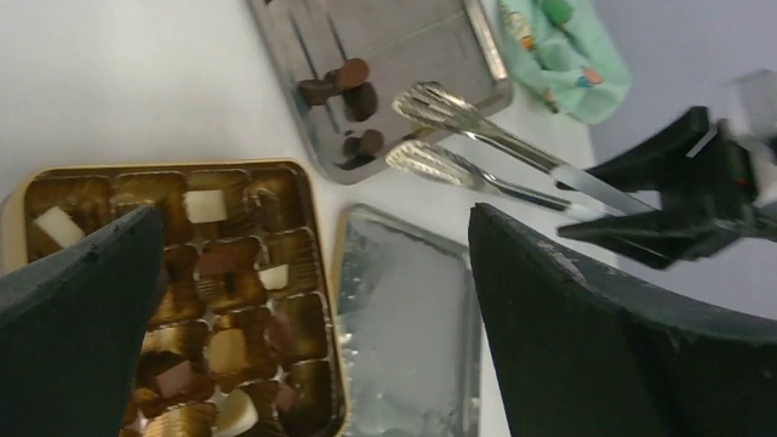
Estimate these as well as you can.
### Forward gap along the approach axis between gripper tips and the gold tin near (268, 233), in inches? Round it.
4

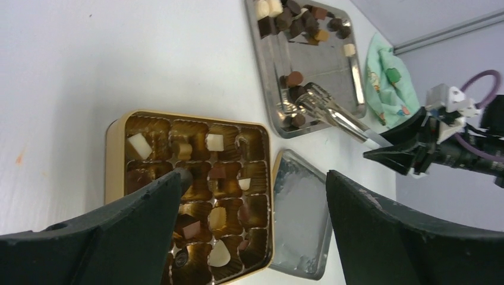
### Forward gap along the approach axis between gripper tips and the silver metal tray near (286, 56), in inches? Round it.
13

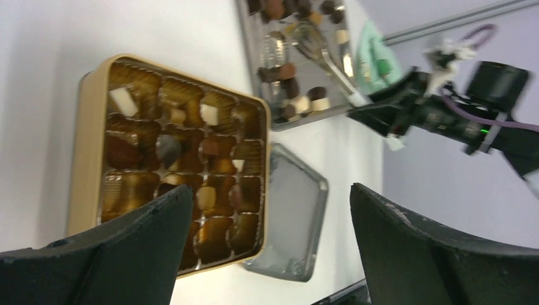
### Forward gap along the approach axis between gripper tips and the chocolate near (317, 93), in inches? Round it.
13

